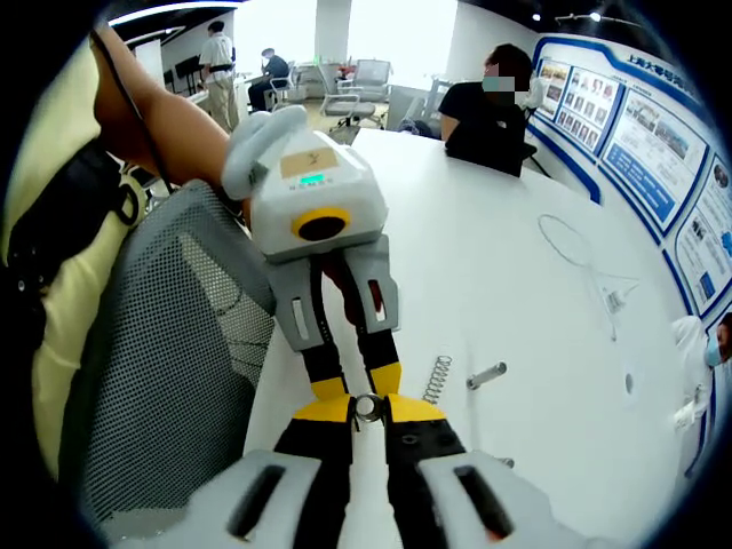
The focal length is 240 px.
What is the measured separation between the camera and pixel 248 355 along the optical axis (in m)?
0.25

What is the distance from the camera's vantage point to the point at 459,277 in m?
0.31

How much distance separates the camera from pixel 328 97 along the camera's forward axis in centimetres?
169.6

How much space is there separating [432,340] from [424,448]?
0.20 metres

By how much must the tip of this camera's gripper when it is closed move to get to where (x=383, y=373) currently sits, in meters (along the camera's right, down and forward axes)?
(0.005, -0.004, 0.021)

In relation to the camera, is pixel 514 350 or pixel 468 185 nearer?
pixel 514 350

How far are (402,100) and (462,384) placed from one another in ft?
7.63

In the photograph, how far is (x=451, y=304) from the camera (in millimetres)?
283

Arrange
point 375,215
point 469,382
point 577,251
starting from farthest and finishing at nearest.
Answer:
point 577,251, point 469,382, point 375,215

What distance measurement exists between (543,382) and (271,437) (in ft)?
1.03

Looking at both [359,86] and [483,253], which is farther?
[359,86]

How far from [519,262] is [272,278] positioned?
366mm

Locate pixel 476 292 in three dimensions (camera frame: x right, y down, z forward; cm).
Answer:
(14.0, 1.3, 29.7)

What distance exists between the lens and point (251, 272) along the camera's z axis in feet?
0.77

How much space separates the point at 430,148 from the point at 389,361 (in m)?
0.61

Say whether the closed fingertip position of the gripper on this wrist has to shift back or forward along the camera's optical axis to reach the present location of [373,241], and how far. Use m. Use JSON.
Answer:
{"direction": "forward", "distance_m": 0.030}

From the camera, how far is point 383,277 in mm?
154

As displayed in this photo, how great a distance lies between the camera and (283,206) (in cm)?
9.1

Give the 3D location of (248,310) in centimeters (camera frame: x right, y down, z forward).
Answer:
(-13.9, 3.2, 25.1)

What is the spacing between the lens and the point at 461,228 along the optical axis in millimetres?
371

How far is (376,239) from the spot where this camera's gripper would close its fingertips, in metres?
0.09

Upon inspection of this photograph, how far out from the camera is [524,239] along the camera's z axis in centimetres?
37.8

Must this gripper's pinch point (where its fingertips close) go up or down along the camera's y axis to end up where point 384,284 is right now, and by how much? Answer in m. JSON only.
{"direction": "up", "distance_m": 0.061}

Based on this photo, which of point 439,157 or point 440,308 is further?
point 439,157

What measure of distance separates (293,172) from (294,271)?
0.07 metres

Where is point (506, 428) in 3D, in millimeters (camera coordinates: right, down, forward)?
(147, 158, 195)

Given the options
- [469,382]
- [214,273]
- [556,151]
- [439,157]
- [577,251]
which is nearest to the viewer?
[214,273]
